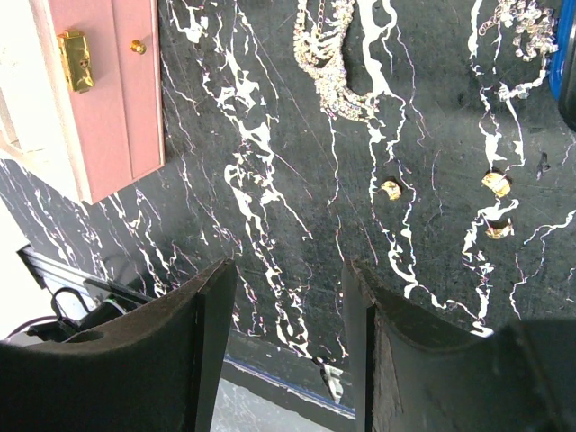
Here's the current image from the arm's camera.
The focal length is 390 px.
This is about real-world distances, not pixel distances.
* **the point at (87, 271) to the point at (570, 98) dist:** 67.6 cm.
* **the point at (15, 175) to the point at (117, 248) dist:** 21.7 cm.
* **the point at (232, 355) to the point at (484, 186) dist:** 39.6 cm.
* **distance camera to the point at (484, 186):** 21.1 cm.
